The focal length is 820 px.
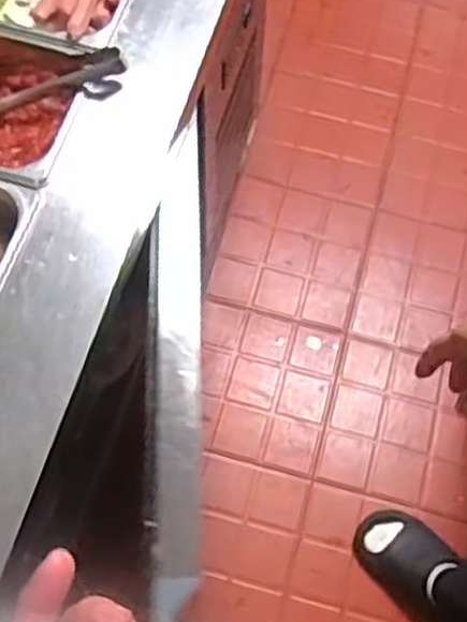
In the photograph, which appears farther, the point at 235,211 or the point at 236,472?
the point at 235,211

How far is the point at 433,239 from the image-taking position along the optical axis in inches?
69.78

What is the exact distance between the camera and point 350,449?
4.940 ft

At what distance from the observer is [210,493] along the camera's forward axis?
144.6cm

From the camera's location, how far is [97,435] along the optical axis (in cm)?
117.2

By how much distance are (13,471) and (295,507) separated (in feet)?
2.86

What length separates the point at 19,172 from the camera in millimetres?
836

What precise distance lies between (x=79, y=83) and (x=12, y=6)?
16.6cm

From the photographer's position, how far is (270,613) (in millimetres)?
1380

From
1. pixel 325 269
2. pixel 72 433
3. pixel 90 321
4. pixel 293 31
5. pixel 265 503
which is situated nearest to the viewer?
pixel 90 321

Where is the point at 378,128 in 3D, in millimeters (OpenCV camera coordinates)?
(325, -411, 1823)

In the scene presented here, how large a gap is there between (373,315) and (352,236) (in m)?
0.19

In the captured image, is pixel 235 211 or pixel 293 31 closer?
pixel 235 211

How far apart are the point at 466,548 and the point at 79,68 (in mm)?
1040

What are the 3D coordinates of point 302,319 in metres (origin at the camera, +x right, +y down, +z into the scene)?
(0.137, 0.015, 1.628)

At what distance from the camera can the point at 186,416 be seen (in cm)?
79.5

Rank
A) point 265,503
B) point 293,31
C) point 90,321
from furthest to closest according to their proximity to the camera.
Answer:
1. point 293,31
2. point 265,503
3. point 90,321

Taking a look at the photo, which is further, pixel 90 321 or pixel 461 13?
pixel 461 13

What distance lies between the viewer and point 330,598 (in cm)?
139.0

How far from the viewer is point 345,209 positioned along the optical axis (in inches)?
68.82

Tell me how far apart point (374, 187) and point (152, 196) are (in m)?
0.97

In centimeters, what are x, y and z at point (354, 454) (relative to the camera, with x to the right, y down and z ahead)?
(22.4, 26.3, 150.4)

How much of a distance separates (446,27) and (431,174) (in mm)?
426
